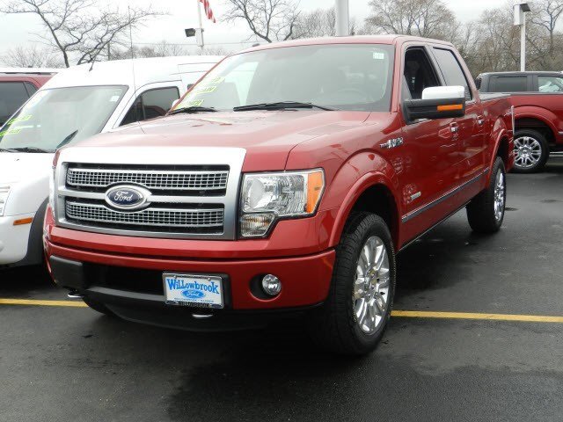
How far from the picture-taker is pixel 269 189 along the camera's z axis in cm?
290

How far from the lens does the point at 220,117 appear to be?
397 centimetres

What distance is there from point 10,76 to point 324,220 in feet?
22.0

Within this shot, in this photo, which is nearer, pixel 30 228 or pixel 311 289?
pixel 311 289

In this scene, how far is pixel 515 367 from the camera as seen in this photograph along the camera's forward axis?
334cm

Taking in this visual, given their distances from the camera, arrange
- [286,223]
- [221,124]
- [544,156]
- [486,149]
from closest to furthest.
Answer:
1. [286,223]
2. [221,124]
3. [486,149]
4. [544,156]

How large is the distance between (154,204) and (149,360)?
1.13 m

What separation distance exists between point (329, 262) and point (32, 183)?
289 centimetres

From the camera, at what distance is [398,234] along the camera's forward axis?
12.7 feet

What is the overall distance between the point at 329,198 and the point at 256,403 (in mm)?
1089

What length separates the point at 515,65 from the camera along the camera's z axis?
41.1m

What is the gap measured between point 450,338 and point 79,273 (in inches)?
87.2

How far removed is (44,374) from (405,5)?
2106 inches

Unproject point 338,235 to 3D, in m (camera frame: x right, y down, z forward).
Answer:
(0.28, 0.12, 3.03)

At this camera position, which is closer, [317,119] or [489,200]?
[317,119]

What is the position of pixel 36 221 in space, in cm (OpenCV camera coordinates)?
(-192, 8, 482)

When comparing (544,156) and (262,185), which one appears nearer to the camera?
(262,185)

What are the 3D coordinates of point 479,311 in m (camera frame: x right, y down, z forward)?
(1.36, 0.69, 4.21)

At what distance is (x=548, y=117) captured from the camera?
10.3 m

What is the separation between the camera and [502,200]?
657cm

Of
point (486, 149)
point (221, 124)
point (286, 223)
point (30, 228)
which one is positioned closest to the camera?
point (286, 223)

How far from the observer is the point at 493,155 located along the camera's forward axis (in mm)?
5973

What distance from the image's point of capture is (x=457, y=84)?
5.47 m
